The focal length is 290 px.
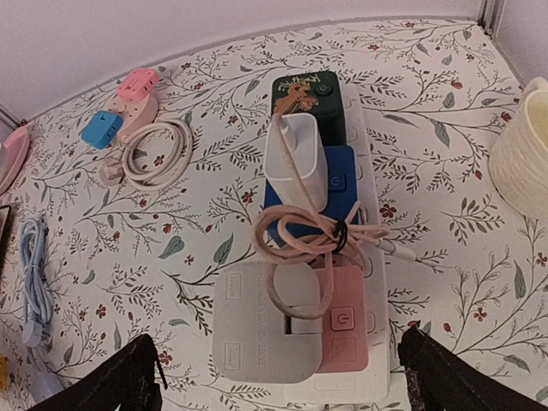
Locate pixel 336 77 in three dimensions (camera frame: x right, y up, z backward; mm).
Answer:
(50, 104, -222)

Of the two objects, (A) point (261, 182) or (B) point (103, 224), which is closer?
(A) point (261, 182)

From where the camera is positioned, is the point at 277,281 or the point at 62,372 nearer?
the point at 277,281

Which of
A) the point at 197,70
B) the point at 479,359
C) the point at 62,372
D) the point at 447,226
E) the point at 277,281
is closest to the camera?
the point at 277,281

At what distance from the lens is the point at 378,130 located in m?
0.292

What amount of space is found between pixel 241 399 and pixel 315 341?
13.8 centimetres

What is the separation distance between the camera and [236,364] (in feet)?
0.430

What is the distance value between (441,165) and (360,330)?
19.8 centimetres

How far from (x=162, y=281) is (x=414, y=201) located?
260 mm

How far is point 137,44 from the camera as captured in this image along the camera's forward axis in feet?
1.481

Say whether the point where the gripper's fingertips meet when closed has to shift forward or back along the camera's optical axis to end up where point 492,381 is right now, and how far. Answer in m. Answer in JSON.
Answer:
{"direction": "back", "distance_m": 0.042}

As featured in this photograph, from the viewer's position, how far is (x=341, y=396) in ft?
0.564

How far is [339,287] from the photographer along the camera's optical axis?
0.493ft

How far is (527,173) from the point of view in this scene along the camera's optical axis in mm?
181

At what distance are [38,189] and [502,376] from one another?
701mm

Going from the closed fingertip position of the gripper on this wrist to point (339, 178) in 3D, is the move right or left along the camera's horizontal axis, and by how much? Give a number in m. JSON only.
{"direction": "right", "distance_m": 0.039}

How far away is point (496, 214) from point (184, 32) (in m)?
0.528

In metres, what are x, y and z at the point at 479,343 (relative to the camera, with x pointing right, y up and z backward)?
(0.170, -0.116, -0.182)

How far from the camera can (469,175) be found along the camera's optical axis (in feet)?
0.804

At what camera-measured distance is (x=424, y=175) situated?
0.258m

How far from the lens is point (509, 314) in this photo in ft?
0.601

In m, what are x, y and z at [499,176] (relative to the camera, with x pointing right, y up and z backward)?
(0.212, 0.025, -0.220)

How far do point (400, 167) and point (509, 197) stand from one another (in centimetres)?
11.6

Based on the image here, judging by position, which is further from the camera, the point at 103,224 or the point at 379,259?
the point at 103,224

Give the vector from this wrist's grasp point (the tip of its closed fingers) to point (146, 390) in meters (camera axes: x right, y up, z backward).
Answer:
(-0.046, -0.013, 0.013)

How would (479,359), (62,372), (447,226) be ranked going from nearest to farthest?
(479,359), (447,226), (62,372)

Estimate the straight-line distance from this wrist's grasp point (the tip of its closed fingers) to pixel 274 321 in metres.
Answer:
0.043
